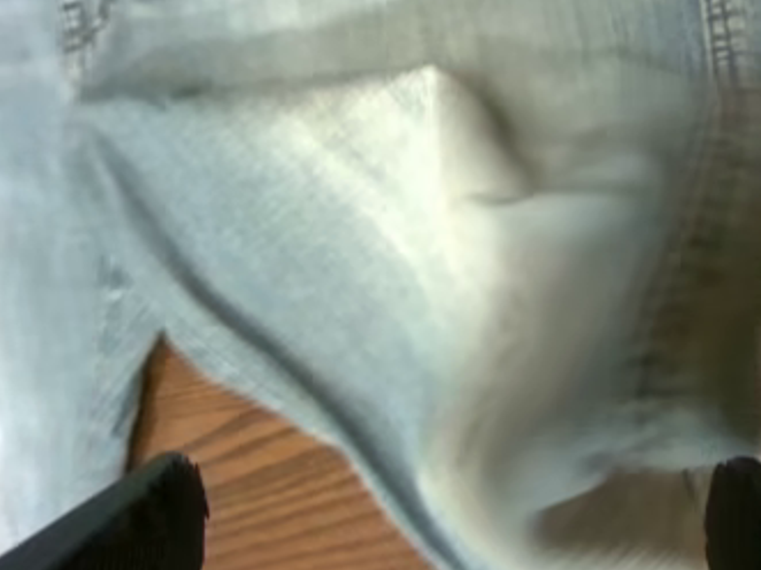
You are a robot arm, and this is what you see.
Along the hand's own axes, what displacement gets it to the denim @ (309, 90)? Left: 5.3 cm, up: 0.3 cm and forward: 18.9 cm
